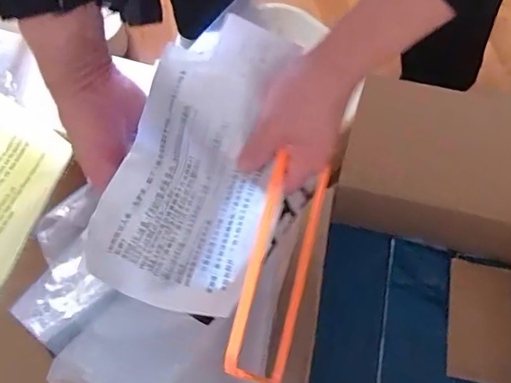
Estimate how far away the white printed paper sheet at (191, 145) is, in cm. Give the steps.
Edges: (233, 10), (152, 306)
True span ≈ 23.2 cm
Apparent span = √((233 − 152)² + (306 − 10)²) = 307 px
Focal length ≈ 480 px
Depth = focal length × true span / apparent span = 480 × 23.2 / 307 = 36.3 cm
